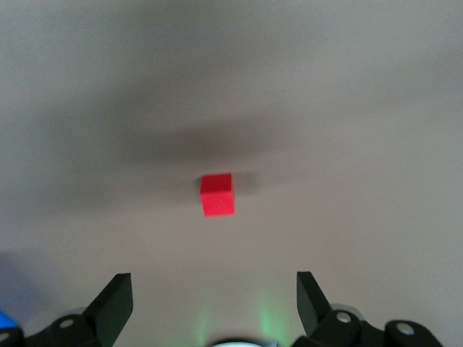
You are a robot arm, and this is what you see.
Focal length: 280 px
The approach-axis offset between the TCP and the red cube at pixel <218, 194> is 14.2 cm.
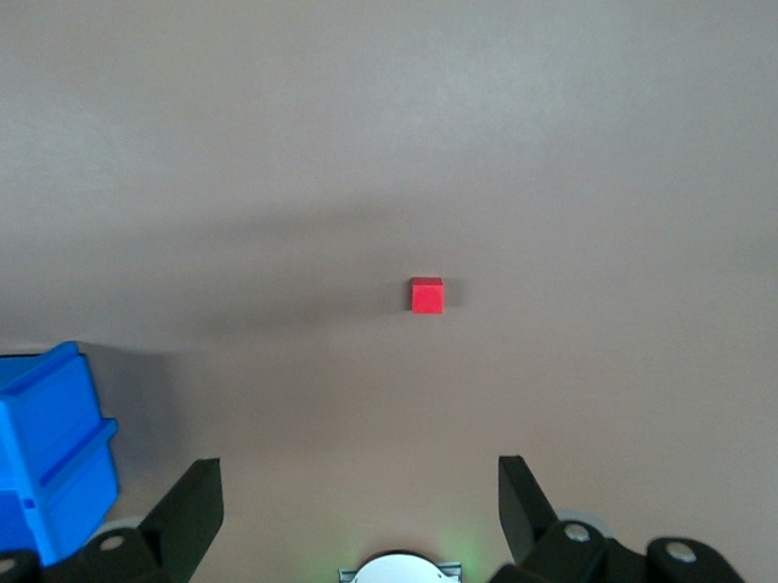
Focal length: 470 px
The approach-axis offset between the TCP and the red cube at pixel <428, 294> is 38.5 cm.
